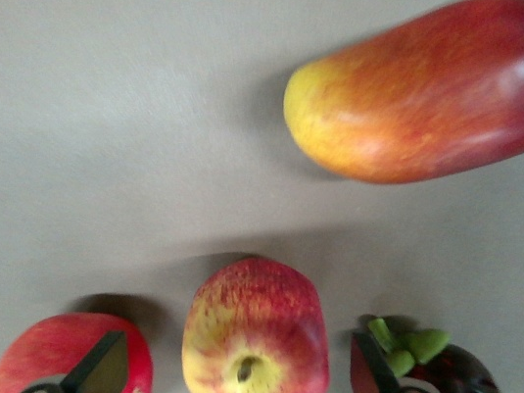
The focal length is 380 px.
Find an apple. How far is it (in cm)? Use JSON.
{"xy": [255, 342], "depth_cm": 15.8}
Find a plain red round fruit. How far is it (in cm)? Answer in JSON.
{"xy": [53, 359], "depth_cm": 17.9}
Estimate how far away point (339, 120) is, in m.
0.14
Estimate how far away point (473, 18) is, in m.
0.13
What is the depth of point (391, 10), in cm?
17.6
